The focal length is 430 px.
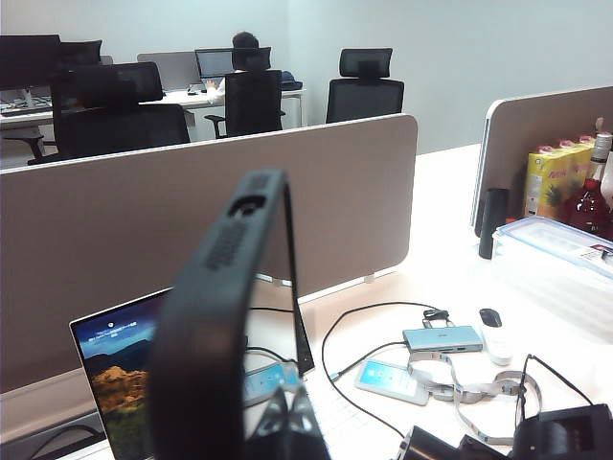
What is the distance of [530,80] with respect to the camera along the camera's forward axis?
2461 millimetres

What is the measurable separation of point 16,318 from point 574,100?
1.211 meters

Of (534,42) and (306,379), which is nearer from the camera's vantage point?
(306,379)

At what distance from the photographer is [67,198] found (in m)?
0.590

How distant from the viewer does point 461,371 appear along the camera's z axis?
0.691m

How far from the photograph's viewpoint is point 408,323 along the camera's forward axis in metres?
0.809

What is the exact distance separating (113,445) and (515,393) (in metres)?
0.548

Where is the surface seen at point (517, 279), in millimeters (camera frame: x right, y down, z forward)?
(407, 97, 877)

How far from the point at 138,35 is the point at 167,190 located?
413.0cm

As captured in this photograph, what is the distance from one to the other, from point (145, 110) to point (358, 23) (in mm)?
2492

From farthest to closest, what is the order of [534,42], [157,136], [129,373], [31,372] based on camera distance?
[534,42]
[157,136]
[31,372]
[129,373]

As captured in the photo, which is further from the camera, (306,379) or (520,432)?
(306,379)

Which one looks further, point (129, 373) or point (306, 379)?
point (306, 379)

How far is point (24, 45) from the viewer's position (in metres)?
3.063

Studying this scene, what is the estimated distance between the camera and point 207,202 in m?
0.691

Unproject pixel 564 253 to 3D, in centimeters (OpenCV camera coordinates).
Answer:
(45.5, 4.1, 79.6)

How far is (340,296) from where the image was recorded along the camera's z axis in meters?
0.900

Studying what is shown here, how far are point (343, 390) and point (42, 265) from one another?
465 mm

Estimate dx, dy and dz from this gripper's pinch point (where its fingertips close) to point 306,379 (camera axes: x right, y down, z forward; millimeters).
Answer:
(-3, 193, 580)

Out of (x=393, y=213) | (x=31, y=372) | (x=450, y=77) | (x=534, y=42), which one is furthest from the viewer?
(x=450, y=77)

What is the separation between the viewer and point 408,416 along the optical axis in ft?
2.013

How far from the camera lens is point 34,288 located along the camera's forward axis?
1.999 ft

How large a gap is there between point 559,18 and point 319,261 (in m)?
2.196

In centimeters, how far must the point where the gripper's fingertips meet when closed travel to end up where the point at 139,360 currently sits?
52.8

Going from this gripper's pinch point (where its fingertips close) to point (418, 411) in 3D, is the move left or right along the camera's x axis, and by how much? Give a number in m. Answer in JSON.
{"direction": "right", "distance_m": 0.156}

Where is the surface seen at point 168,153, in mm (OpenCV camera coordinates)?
(-214, -113, 636)

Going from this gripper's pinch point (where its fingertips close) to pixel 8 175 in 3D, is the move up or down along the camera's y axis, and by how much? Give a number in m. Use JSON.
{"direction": "up", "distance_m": 0.107}
